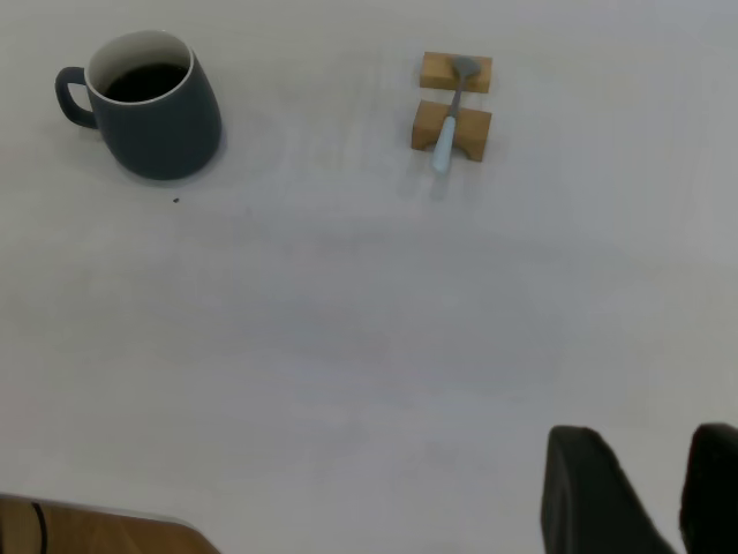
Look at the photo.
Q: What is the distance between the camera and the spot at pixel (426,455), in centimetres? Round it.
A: Approx. 46 centimetres
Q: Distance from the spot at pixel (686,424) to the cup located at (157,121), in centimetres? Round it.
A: Approx. 43 centimetres
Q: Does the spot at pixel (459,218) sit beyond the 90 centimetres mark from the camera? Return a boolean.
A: False
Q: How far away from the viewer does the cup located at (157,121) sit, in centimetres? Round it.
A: Approx. 51 centimetres
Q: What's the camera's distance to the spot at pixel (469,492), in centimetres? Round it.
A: Approx. 45 centimetres
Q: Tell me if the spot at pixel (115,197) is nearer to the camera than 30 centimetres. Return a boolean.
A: False
